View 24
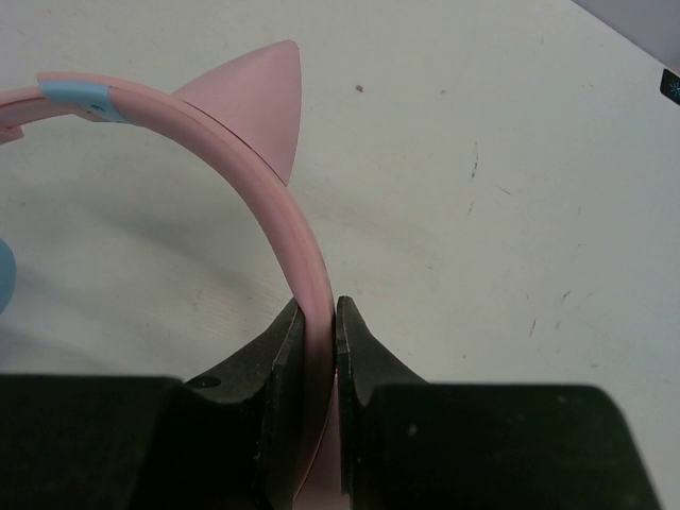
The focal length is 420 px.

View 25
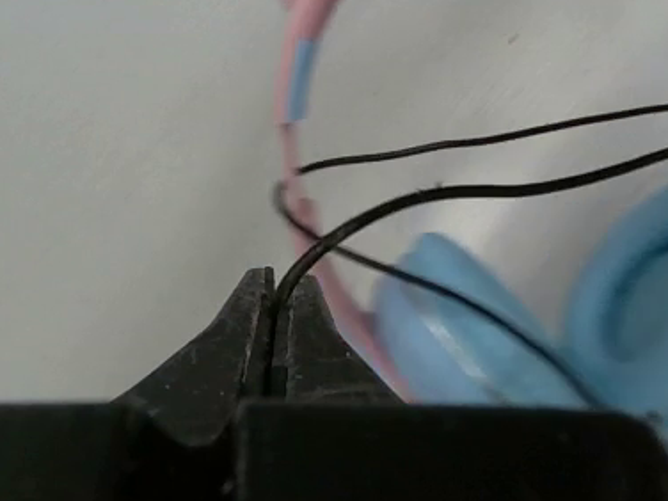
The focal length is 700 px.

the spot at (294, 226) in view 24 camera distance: 0.124 metres
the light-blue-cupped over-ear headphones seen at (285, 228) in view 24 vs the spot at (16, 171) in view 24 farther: The spot at (16, 171) in view 24
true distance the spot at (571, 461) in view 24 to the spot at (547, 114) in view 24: 0.407 metres
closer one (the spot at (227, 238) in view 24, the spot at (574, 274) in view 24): The spot at (227, 238) in view 24
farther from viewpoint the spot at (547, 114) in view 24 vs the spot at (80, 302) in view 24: The spot at (547, 114) in view 24
